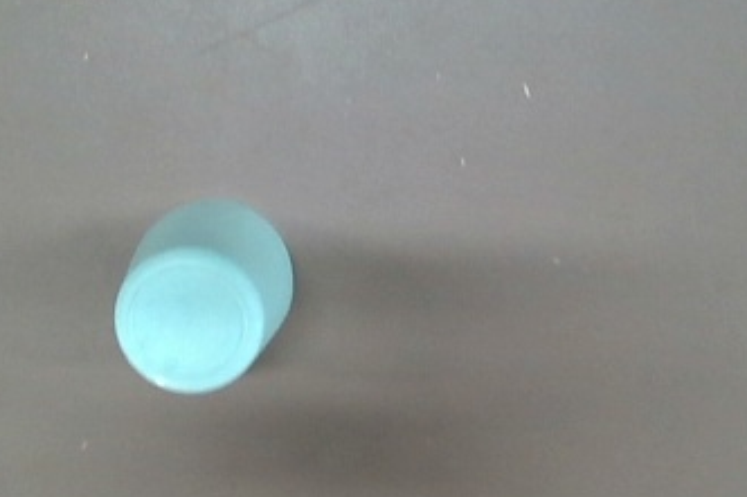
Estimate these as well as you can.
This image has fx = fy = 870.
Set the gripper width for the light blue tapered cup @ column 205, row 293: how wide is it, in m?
Approximately 0.061m.
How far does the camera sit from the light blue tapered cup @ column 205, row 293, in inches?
Approximately 12.7in.
